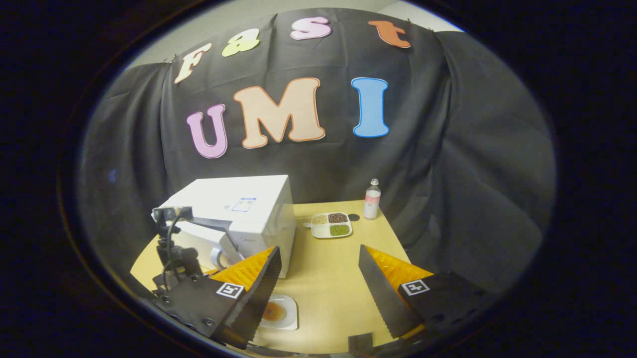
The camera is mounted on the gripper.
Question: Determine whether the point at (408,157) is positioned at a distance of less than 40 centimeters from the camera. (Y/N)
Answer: N.

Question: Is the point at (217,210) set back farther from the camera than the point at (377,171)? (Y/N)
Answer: N.

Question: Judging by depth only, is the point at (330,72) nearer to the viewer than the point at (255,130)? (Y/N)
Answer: Y.

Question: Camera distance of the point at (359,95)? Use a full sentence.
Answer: Measured from the camera, the point at (359,95) is 53.6 centimeters away.

